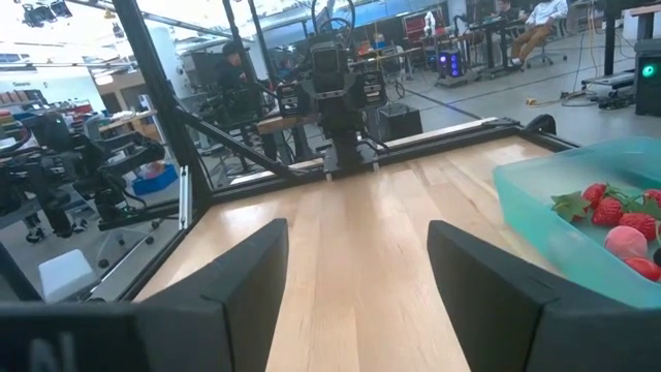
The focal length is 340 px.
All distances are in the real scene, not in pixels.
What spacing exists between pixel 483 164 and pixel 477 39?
4.961 metres

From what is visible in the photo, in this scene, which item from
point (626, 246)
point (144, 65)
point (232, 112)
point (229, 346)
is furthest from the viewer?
point (232, 112)

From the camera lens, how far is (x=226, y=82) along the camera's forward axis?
2527 millimetres

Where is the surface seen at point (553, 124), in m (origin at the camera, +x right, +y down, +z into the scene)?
(0.455, -0.130, 0.683)

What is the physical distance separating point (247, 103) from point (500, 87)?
3.688 m

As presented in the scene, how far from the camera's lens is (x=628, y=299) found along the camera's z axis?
242mm

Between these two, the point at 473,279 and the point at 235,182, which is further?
the point at 235,182

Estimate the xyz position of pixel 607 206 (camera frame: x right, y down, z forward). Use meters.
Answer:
(0.305, 0.021, 0.367)

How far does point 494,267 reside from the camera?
72mm

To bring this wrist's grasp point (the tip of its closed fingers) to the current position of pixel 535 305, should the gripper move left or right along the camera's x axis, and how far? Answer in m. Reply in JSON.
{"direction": "right", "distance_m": 0.026}

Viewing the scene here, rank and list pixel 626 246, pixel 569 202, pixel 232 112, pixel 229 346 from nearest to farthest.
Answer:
pixel 229 346 → pixel 626 246 → pixel 569 202 → pixel 232 112

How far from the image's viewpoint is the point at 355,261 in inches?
17.19

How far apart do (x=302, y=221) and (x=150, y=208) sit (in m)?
0.478

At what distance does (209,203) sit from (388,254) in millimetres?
522

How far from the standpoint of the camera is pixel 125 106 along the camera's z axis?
13.847 ft

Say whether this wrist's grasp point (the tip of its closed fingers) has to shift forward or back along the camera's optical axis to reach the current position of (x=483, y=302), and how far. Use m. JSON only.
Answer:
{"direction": "back", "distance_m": 0.034}

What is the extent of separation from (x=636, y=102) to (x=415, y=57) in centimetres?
260.4

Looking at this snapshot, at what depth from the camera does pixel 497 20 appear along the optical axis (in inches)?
181.30

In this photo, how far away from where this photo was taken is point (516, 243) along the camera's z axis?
388 mm

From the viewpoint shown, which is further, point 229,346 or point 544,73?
point 544,73

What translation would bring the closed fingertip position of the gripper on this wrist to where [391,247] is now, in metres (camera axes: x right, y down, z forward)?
(0.070, 0.061, 0.338)

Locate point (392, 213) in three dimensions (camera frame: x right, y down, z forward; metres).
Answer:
(0.098, 0.041, 0.539)

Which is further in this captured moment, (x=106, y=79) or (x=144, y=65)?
(x=106, y=79)

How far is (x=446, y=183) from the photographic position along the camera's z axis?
23.36 inches

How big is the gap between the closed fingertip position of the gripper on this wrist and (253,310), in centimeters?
4.6

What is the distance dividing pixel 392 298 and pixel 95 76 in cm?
490.7

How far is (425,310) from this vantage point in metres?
0.328
